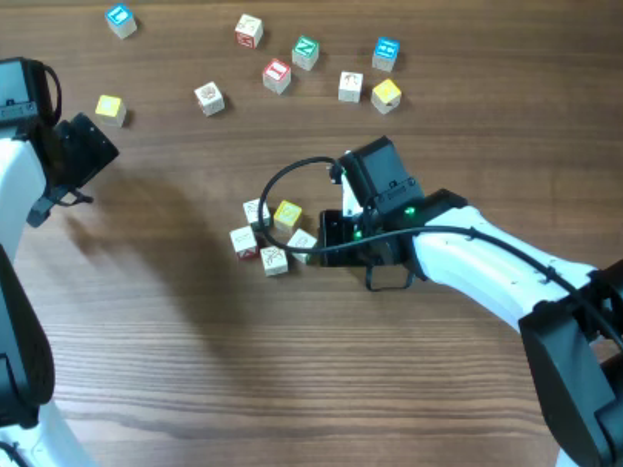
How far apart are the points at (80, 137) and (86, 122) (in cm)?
3.6
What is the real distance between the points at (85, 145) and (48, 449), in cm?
40.2
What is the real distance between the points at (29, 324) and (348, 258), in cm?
39.9
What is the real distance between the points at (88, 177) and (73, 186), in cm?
2.1
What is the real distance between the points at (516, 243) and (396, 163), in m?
0.185
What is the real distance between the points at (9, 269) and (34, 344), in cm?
6.0
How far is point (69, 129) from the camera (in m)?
0.836
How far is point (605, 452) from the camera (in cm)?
46.7
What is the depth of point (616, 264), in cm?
48.8
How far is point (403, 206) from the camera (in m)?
0.712
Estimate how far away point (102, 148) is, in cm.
86.1
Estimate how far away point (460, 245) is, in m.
0.591
